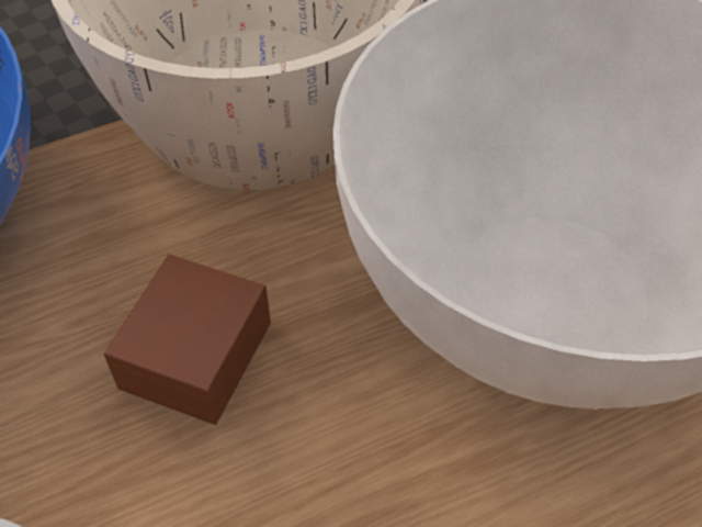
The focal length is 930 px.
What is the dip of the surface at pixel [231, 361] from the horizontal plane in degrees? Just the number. 90
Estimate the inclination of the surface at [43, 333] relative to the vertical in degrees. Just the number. 90
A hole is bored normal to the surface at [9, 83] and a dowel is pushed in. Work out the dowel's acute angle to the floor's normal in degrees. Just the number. 65
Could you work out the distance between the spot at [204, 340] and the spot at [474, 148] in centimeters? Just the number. 11
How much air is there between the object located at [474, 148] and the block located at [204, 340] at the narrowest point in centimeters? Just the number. 4
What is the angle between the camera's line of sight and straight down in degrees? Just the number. 37
